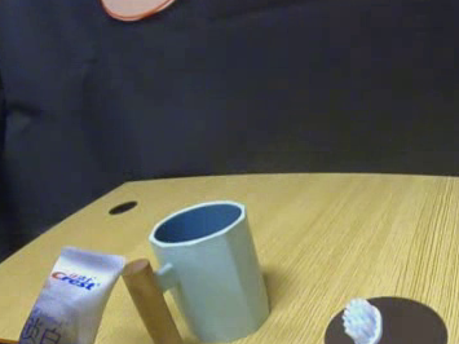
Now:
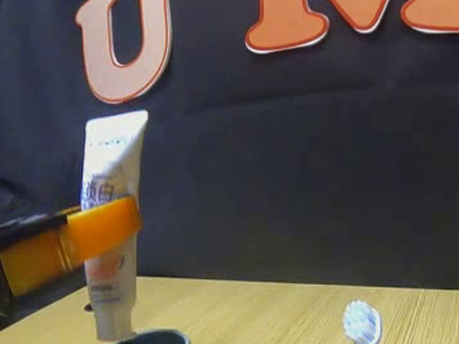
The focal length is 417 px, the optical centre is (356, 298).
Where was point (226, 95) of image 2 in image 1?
[256, 1]
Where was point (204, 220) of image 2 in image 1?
[233, 120]
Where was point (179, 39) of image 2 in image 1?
out of view
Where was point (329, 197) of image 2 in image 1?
[361, 92]
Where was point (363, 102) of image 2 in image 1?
[396, 5]
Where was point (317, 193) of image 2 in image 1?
[349, 89]
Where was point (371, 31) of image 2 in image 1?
out of view
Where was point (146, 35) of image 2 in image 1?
out of view
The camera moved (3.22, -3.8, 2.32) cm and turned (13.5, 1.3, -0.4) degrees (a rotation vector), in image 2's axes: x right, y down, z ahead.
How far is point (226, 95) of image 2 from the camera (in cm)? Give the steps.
Match in image 1: (256, 1)
Lens distortion: too large to triangulate
Estimated depth ≈ 50.0 cm
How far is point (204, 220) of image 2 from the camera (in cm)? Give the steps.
Match in image 1: (233, 120)
Lens distortion: too large to triangulate
Estimated depth ≈ 63.5 cm
